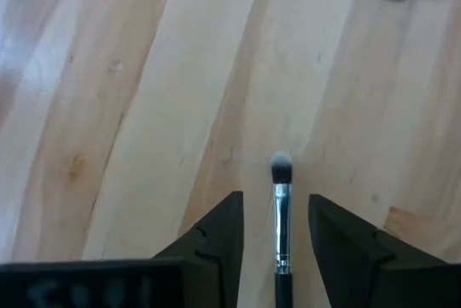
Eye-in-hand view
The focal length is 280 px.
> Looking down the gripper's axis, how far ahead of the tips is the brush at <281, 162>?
In the gripper's forward direction, the gap from the tips to the brush at <281, 162> measures 1.0 in.
